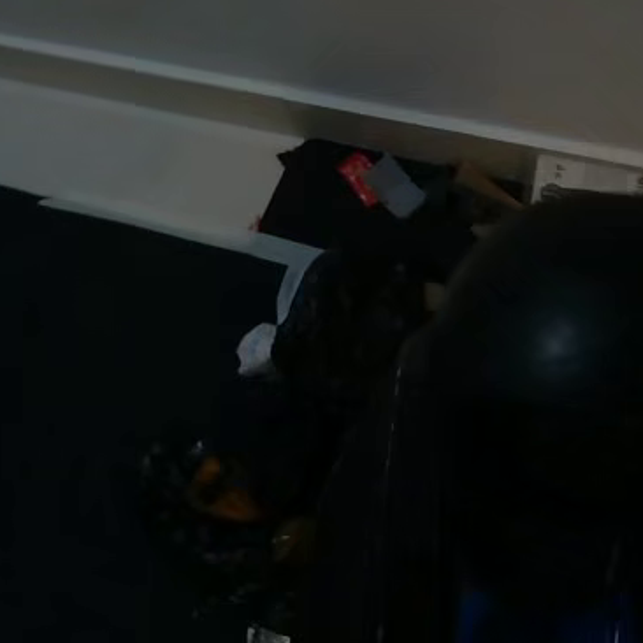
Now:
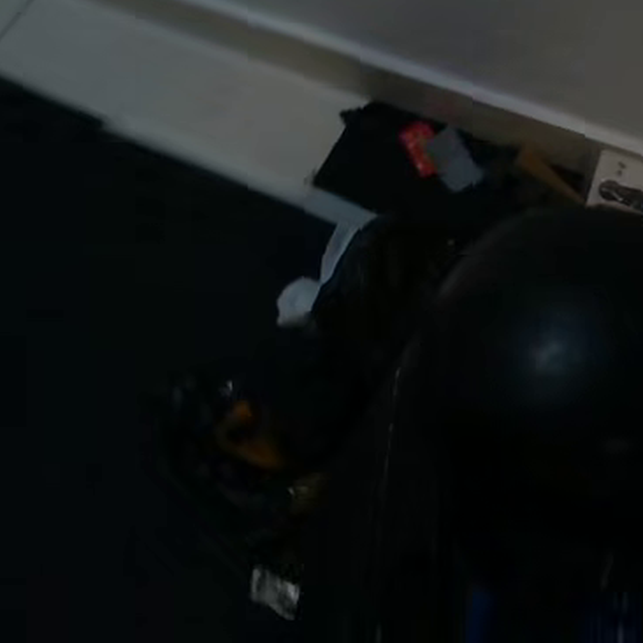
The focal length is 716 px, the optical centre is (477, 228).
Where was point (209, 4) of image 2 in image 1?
[131, 66]
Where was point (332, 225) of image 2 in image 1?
[283, 267]
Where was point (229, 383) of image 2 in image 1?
[199, 444]
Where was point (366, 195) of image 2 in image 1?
[311, 233]
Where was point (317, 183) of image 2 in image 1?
[261, 228]
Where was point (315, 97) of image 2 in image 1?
[250, 144]
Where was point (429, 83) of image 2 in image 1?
[359, 114]
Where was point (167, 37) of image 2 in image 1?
[95, 105]
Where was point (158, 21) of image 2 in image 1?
[84, 91]
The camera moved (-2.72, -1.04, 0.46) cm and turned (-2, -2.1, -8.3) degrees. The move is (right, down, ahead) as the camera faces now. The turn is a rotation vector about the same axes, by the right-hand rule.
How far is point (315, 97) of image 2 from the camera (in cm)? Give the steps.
Same point in image 1: (250, 144)
Lens distortion: small
Without the rotation = (250, 144) rotated by (2, 2.1, 8.3) degrees = (293, 90)
Parallax in x = 293 - 315 = -22 px
Pixels from centre = 293 - 477 = -184 px
Depth = (focal length * move right - pixels from centre * move ahead) / parallax = (716 * (-2.72) - (-184) * 0.46) / (-22) = (-1947.52 - (-84.64)) / (-22) = -1862.88 / (-22) = 84.7 cm
